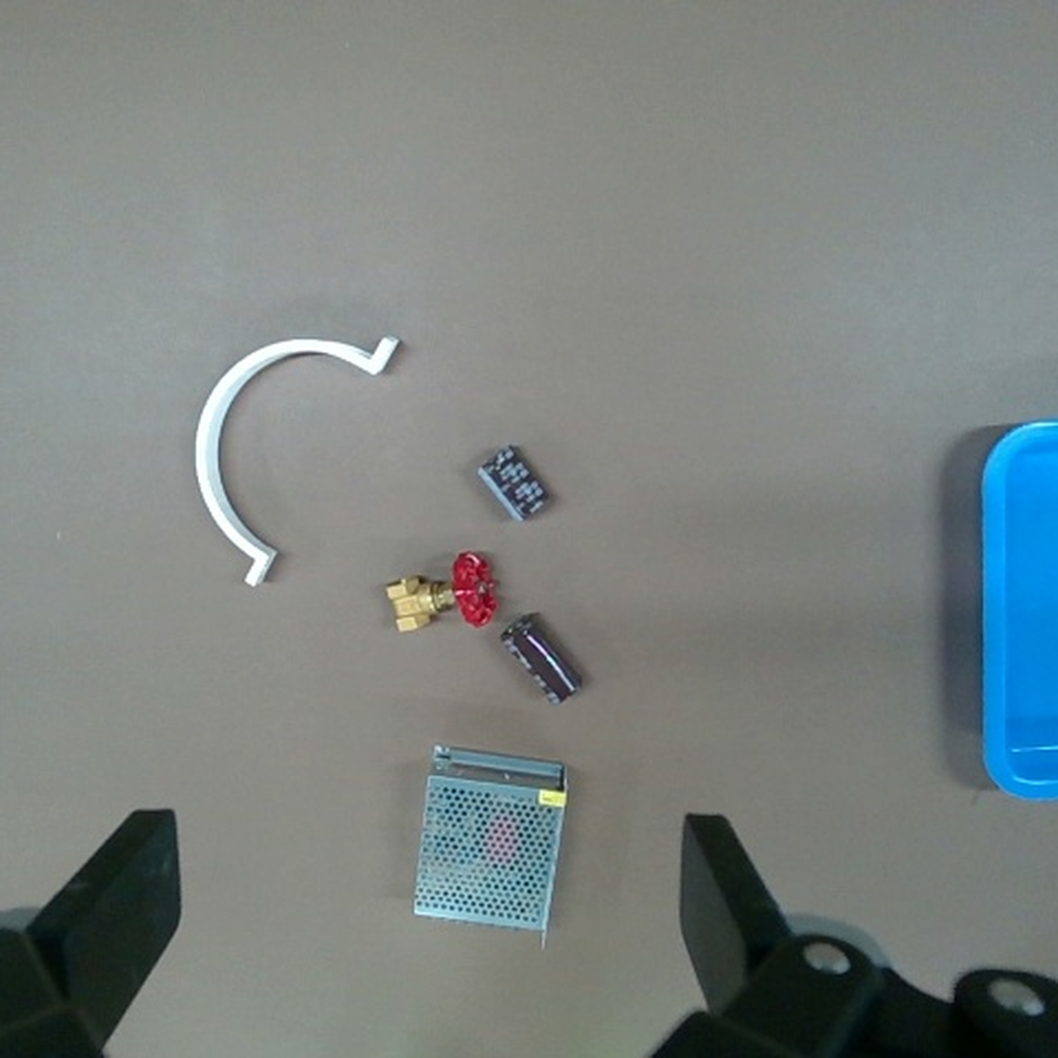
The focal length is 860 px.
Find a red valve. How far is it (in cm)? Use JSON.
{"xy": [472, 585], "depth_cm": 57.6}
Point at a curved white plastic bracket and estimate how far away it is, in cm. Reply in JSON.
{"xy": [371, 362], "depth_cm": 58.0}
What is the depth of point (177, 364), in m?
0.609
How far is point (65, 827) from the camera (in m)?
0.666
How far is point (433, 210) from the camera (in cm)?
58.5
